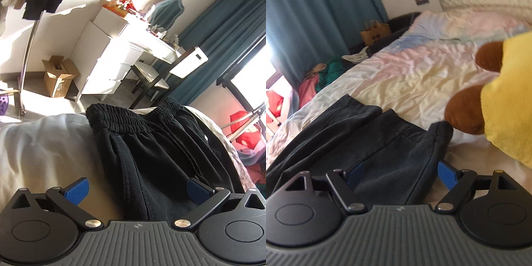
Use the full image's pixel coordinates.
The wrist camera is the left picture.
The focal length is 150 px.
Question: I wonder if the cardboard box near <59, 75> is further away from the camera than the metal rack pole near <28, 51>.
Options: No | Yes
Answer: Yes

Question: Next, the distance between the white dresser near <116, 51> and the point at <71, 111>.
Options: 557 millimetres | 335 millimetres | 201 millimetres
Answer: 557 millimetres

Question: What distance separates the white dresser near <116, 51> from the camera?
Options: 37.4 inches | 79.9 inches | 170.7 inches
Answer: 37.4 inches

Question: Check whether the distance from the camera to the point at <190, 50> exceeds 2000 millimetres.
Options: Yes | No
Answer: No

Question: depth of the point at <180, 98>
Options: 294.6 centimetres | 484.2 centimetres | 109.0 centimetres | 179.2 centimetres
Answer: 179.2 centimetres

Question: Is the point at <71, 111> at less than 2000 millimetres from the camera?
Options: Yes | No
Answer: Yes

